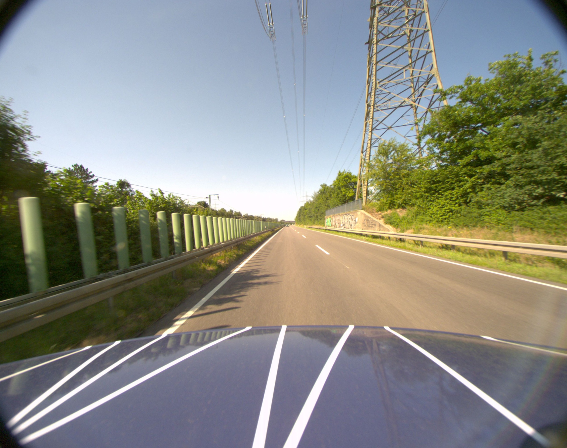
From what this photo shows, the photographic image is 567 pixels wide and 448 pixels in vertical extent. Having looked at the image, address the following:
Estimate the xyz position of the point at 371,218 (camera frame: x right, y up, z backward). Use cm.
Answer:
(805, 69, -1834)

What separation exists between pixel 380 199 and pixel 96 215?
871 inches

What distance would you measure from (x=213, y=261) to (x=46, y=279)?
468 centimetres

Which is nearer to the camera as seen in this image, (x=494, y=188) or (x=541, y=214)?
(x=541, y=214)

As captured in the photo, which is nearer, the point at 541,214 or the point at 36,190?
the point at 36,190

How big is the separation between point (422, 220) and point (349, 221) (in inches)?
327

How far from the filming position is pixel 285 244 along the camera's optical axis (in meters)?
16.3

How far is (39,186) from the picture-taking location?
417 centimetres

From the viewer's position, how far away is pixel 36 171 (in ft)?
13.8

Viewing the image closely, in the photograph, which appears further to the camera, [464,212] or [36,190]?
[464,212]

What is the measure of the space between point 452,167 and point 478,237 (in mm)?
5234

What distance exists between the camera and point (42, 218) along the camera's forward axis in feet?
16.0

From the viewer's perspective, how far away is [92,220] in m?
5.49

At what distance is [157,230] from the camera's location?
504cm

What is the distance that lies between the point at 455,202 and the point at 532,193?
13.1 feet

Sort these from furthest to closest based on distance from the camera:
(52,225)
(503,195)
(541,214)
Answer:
(503,195) > (541,214) > (52,225)

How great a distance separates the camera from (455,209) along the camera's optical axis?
41.0ft

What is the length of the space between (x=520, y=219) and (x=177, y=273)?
13.6 metres

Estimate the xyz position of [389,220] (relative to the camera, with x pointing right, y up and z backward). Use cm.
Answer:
(929, 52, -1761)

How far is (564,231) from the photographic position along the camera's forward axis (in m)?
7.16

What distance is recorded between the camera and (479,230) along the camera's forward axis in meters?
10.6

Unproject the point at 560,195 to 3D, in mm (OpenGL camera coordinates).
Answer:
(10697, 1200, -7714)

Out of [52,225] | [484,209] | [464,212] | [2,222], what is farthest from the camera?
[464,212]
